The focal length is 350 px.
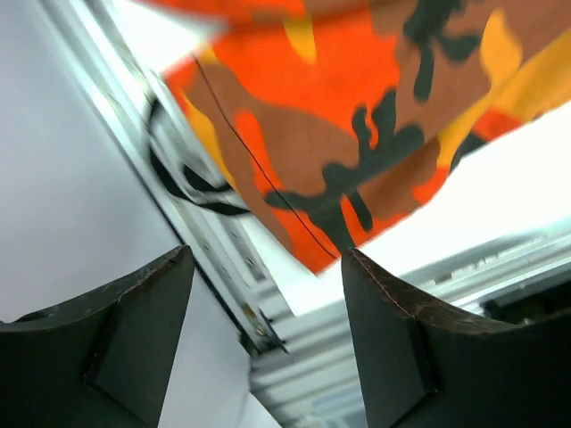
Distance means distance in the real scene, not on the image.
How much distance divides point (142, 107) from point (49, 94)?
57 mm

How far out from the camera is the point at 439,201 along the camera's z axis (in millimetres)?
269

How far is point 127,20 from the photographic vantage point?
0.21 m

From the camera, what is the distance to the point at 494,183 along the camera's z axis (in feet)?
0.86

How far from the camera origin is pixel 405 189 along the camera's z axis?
0.25 meters

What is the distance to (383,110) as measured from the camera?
21.7 centimetres

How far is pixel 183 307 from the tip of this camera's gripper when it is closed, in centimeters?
3.9

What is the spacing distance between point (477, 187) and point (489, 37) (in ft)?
0.35

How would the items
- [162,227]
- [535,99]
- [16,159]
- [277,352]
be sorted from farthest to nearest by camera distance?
[277,352]
[162,227]
[535,99]
[16,159]

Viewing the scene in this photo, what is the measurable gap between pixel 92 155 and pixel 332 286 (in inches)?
8.23

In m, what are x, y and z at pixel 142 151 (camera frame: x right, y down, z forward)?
(-0.107, -0.052, 0.273)

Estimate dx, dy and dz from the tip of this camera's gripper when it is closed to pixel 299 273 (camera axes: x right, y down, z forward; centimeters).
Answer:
(2.2, 3.0, 14.2)

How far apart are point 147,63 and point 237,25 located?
0.212ft

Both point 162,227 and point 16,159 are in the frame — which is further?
point 162,227

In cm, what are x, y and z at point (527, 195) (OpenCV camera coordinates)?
(19.3, -1.7, 26.9)

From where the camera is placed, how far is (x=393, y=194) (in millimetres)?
250

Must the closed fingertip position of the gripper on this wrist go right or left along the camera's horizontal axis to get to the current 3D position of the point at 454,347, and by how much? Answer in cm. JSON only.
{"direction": "right", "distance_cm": 3.2}

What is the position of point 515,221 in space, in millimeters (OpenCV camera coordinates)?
(189, 3, 277)

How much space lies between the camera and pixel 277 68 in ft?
0.71

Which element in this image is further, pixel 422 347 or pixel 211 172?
pixel 211 172

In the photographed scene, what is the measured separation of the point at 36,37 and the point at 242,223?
188 millimetres

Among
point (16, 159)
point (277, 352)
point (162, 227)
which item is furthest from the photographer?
point (277, 352)

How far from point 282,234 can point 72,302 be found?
0.595 ft

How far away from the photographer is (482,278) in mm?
311

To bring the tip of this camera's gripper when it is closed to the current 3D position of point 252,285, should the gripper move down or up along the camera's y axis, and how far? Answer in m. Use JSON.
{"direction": "down", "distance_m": 0.045}

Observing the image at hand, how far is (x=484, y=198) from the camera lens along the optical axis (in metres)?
0.27

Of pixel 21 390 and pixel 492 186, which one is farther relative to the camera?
pixel 492 186
